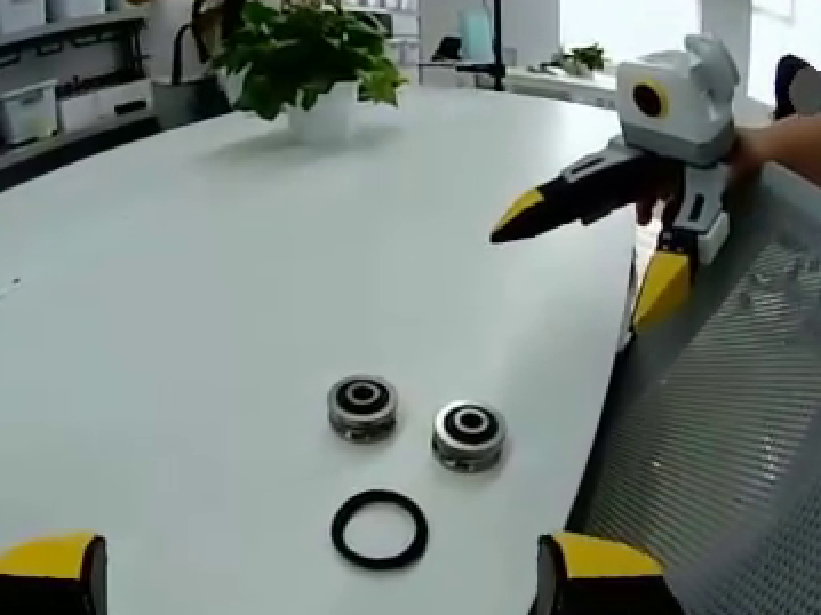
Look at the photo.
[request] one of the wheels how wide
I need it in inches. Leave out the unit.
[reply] 1.6
